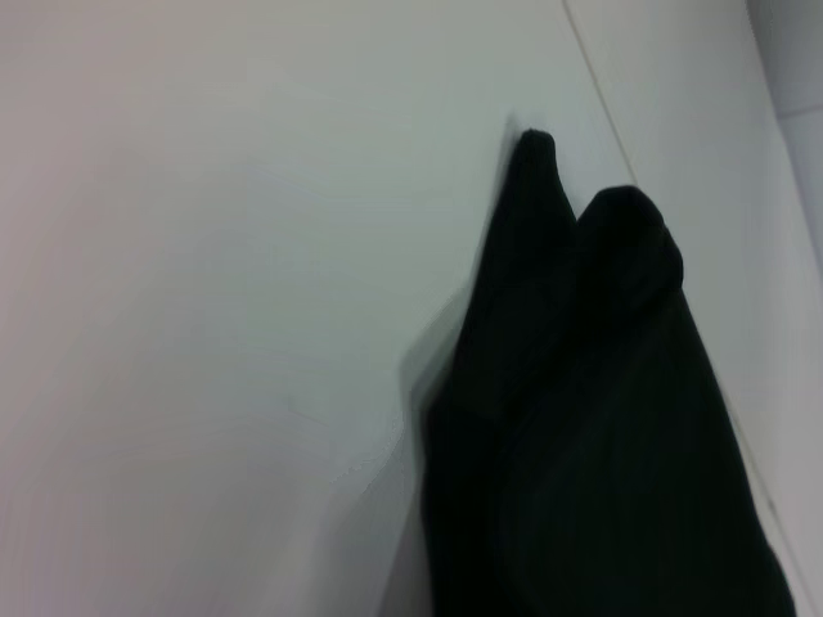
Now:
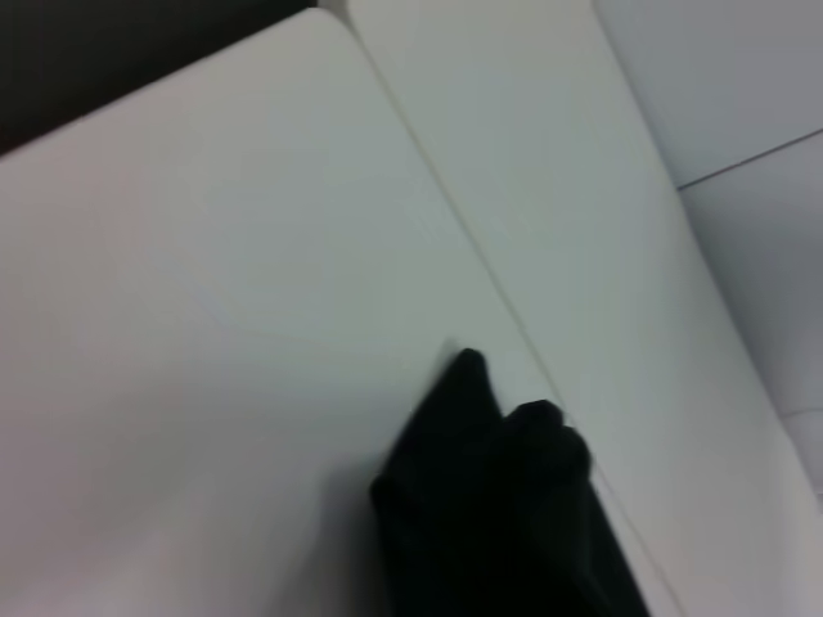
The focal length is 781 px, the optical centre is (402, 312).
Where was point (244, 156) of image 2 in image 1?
out of view
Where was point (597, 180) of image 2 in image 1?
out of view
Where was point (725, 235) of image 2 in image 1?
out of view
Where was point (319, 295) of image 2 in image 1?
out of view
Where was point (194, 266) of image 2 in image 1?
out of view
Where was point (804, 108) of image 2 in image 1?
out of view
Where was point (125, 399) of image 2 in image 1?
out of view
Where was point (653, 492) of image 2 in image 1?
[644, 126]
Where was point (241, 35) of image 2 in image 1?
out of view
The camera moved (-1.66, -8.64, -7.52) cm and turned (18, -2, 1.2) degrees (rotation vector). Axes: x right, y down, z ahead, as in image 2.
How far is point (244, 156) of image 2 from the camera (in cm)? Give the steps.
Same point in image 1: out of view, so can't triangulate
Estimated depth ≈ 27.3 cm
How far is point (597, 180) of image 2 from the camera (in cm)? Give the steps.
Same point in image 1: out of view, so can't triangulate
Estimated depth ≈ 66.3 cm
